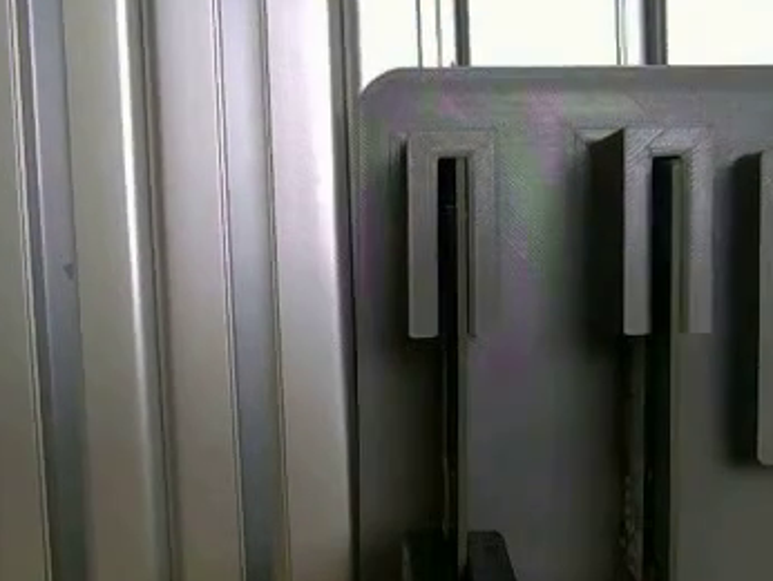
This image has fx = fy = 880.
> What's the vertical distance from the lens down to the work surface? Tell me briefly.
It's 17.5 cm up.
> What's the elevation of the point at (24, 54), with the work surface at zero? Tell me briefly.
Its height is 0.0 cm.
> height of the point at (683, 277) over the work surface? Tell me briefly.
It's 2.8 cm up.
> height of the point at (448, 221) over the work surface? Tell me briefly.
It's 1.6 cm up.
